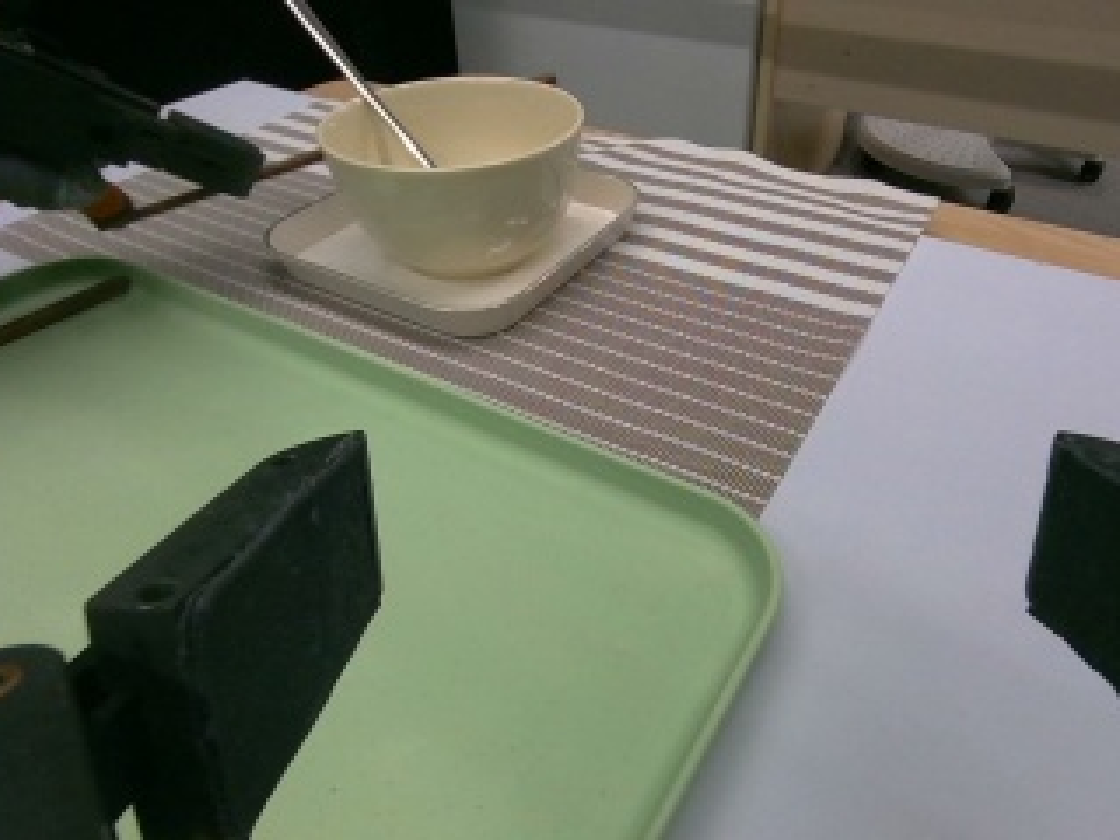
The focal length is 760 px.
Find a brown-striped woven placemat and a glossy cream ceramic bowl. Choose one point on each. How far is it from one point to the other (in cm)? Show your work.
Brown-striped woven placemat: at (680, 358), depth: about 32.1 cm
Glossy cream ceramic bowl: at (460, 218), depth: about 32.2 cm
Offset across the image: about 11.1 cm
Depth offset = 32.2 - 32.1 = 0.1 cm
Total distance = sqrt(offset across the image^2 + depth offset^2) = sqrt(11.1^2 + 0.1^2) = 11.1 cm
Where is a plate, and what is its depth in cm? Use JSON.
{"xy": [320, 243], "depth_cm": 39.6}
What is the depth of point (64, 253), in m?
0.39
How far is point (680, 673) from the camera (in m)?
0.21
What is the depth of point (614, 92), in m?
1.57
